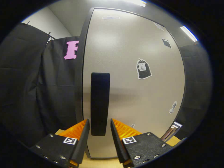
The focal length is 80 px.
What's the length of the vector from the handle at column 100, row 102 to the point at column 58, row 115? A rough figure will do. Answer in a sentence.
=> Between the handle at column 100, row 102 and the point at column 58, row 115, the distance is 28 inches.
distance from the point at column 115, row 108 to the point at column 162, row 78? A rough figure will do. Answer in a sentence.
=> As the crow flies, the point at column 115, row 108 to the point at column 162, row 78 is 6 inches.
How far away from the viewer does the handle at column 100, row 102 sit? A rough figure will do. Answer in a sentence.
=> The handle at column 100, row 102 appears at a camera distance of 5 inches.
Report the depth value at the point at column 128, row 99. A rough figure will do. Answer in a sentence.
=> The point at column 128, row 99 lies at roughly 6 inches from the camera.
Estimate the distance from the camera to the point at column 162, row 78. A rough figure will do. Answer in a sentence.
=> Looking through the camera, the point at column 162, row 78 is about 7 inches away.
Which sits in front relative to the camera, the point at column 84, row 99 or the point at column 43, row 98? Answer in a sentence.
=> Out of the point at column 84, row 99 and the point at column 43, row 98, closest to the camera is the point at column 84, row 99.
